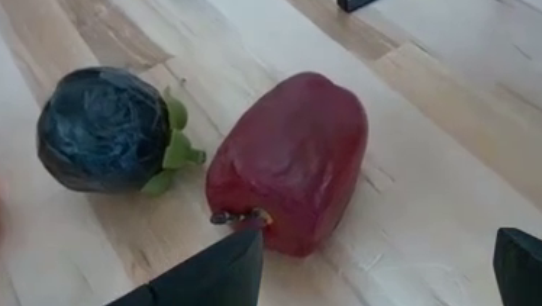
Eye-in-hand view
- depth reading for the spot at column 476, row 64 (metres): 0.283
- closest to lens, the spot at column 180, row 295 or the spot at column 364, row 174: spot at column 180, row 295
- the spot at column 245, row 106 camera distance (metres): 0.285
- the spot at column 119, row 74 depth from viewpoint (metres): 0.232
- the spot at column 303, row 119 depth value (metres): 0.199
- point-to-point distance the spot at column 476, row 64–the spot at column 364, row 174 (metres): 0.111
